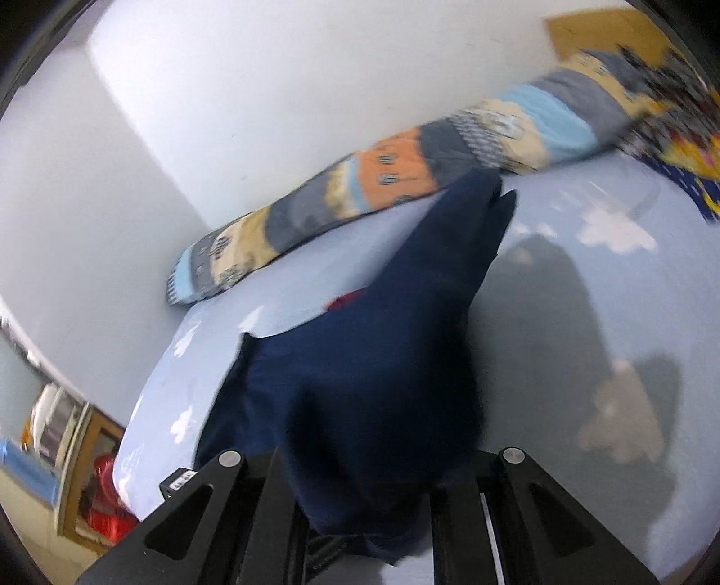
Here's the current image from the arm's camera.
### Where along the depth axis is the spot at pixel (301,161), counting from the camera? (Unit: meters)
approx. 1.036 metres

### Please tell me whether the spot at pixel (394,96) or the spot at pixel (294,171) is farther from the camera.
the spot at pixel (294,171)

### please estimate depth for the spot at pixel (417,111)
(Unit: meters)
approx. 0.864 metres

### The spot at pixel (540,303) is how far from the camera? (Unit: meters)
approx. 0.298 metres

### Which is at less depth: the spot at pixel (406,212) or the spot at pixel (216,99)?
the spot at pixel (406,212)

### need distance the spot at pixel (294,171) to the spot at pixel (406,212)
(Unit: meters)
approx. 0.717 metres

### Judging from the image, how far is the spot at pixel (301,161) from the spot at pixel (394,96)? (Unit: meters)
approx. 0.477 metres

